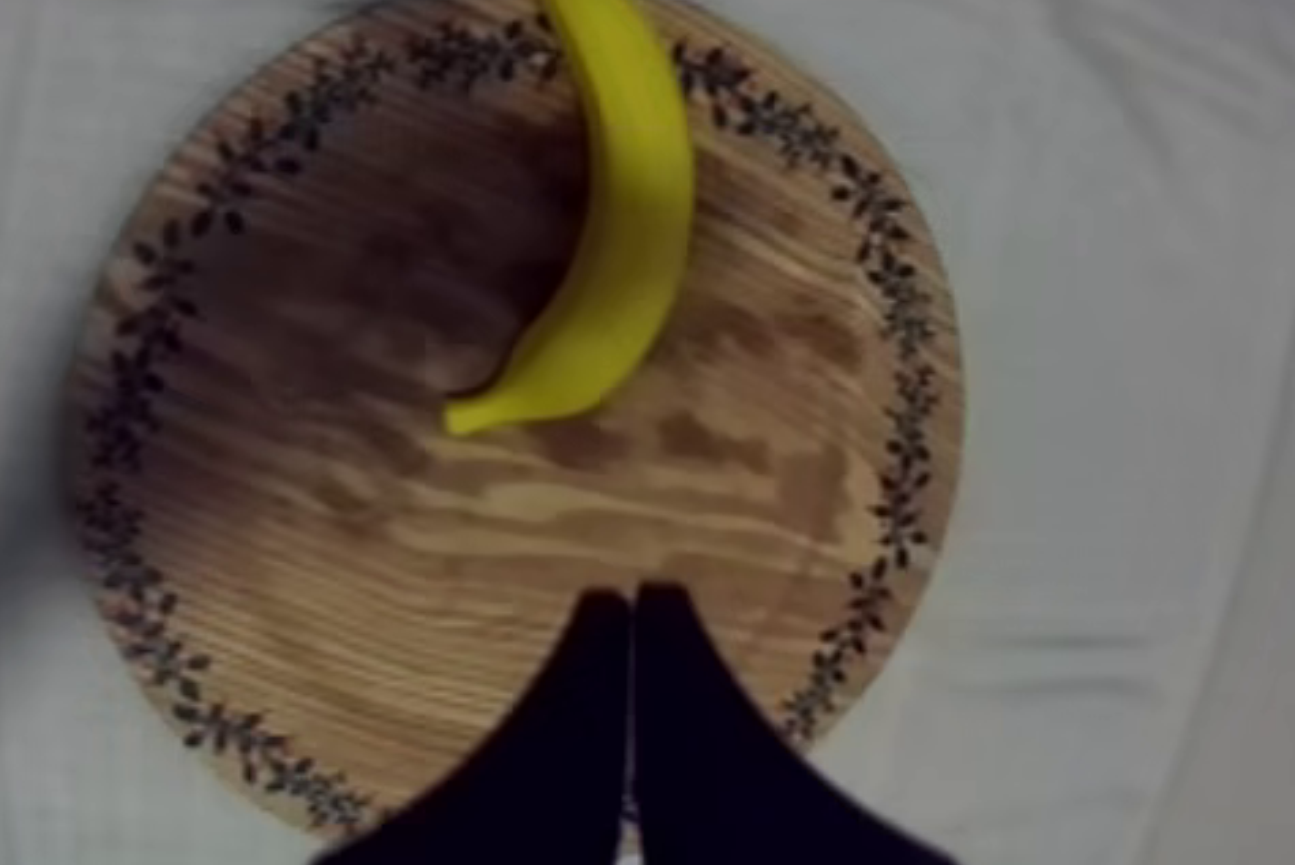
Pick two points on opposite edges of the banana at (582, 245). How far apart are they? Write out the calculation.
Physical size ≈ 12.7 cm
Edges: (548, 419), (630, 2)
Size in the image = sqrt((630 - 548)^2 + (419 - 2)^2) = 425 px
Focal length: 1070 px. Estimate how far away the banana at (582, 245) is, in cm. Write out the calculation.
Depth = focal length * physical size / size in the image = 1070 * 12.7 / 425 = 32.0 cm
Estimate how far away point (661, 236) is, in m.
0.305
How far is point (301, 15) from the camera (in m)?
0.292
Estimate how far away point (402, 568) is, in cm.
33.2
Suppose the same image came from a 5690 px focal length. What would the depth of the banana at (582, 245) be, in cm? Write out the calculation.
Depth = focal length * physical size / size in the image = 5690 * 12.7 / 425 = 170.0 cm
